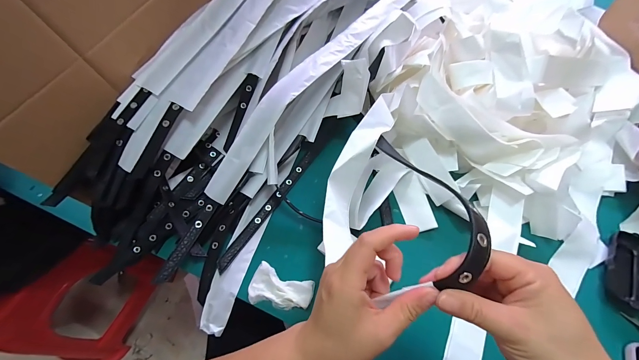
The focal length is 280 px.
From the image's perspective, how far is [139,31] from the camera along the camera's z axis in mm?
446

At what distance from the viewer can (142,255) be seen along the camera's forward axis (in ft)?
1.496

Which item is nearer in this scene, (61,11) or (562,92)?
(61,11)

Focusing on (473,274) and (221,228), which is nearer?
(473,274)

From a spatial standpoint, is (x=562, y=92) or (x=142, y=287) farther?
(x=142, y=287)

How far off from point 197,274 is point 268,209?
15.1 cm

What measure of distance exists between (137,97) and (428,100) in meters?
0.467

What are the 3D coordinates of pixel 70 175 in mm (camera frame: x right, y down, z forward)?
(-376, -7, 418)

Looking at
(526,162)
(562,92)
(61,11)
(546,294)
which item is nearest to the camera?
(546,294)

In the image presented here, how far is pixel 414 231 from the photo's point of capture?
212 mm

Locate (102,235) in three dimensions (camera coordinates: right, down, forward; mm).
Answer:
(-372, 95, 475)

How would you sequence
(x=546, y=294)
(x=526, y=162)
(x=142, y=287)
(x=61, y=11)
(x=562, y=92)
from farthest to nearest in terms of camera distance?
(x=142, y=287) > (x=562, y=92) > (x=526, y=162) > (x=61, y=11) > (x=546, y=294)

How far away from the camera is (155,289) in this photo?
111.9 centimetres

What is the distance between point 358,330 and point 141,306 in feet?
3.830

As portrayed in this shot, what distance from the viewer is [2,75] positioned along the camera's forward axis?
373mm

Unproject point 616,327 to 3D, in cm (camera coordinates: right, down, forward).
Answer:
(40.5, 20.1, 37.8)

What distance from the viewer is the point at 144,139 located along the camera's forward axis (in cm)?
41.5

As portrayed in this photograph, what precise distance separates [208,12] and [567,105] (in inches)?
24.98

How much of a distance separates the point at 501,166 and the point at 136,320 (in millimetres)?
1335

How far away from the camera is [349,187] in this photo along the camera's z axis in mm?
407

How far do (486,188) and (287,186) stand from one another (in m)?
0.339

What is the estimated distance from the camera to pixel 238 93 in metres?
0.490

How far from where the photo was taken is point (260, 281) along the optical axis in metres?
0.424
